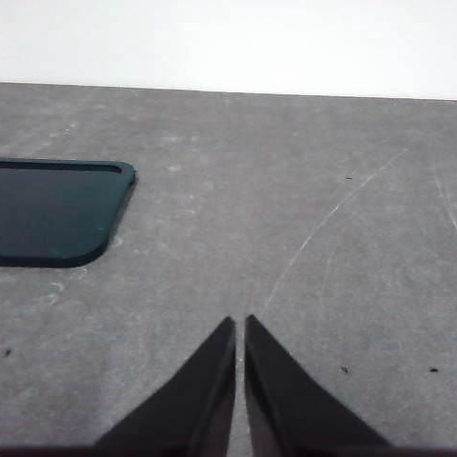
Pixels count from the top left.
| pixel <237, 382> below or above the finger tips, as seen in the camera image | Below. |
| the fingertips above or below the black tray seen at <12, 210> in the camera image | Below. |
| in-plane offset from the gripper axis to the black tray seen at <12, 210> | Left: 20 cm / down: 5 cm. |
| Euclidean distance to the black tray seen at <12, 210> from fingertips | 32 cm. |
